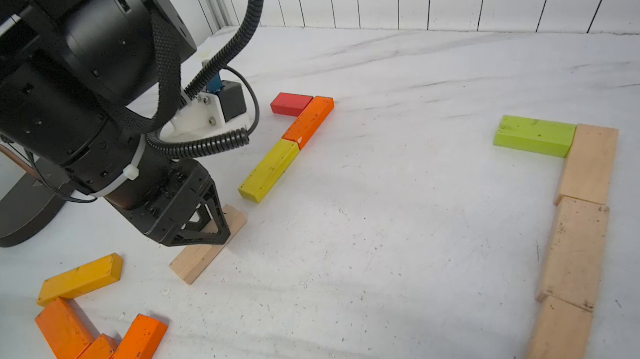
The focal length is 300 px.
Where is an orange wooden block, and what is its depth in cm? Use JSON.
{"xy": [320, 107], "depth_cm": 41.0}
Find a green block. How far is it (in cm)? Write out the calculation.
Position in the image: (523, 134)
Opposite edges: (531, 151), (537, 119)
Size in the image = √((537 − 531)² + (151 − 119)²) = 33 px
True size ≈ 3.2 cm
Distance = focal length × true size ÷ size in the image = 300 × 3.2 ÷ 33 = 29.1 cm
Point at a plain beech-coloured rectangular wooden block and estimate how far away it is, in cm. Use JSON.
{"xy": [577, 242], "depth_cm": 22.2}
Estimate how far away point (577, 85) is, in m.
0.332
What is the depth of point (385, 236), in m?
0.285
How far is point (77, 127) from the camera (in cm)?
18.9
